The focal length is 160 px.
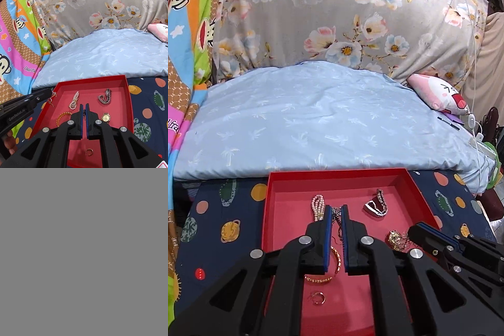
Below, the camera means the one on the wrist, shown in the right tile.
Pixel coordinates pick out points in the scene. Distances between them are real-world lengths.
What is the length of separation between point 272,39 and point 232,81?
0.344m

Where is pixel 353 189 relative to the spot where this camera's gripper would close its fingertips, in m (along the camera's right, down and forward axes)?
(0.032, 0.004, 0.154)

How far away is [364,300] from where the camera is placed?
152mm

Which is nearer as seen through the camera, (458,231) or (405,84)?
(458,231)

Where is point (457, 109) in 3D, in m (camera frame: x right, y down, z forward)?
(0.754, -0.362, 0.725)

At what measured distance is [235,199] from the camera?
23.5 centimetres

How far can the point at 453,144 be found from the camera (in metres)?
0.456

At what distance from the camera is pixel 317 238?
0.082 m

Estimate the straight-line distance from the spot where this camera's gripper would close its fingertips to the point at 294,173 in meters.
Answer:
0.128

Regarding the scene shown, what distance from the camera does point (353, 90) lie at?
0.643 m

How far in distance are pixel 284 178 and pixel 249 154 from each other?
3.72 inches

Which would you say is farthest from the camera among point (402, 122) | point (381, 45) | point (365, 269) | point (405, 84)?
point (405, 84)

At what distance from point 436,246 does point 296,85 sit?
698 millimetres

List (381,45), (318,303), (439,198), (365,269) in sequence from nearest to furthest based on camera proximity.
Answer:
(365,269) < (318,303) < (439,198) < (381,45)

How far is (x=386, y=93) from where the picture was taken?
725mm

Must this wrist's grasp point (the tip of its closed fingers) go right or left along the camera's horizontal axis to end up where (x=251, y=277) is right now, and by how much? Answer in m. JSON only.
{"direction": "left", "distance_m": 0.036}

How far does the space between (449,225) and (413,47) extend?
3.452 ft

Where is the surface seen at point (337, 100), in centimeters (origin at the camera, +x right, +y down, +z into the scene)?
(0.3, -23.6, 51.7)

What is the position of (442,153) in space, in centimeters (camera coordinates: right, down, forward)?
(30.5, -4.3, 38.1)

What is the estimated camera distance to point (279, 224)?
218 mm

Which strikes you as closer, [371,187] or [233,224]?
[233,224]

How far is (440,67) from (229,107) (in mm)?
1235

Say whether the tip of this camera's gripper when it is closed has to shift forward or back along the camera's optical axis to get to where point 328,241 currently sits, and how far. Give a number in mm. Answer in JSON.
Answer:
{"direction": "back", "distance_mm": 51}

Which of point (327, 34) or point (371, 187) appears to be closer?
point (371, 187)

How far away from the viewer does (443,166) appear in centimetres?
36.1

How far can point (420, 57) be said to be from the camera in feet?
2.454

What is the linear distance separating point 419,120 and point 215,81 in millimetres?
1066
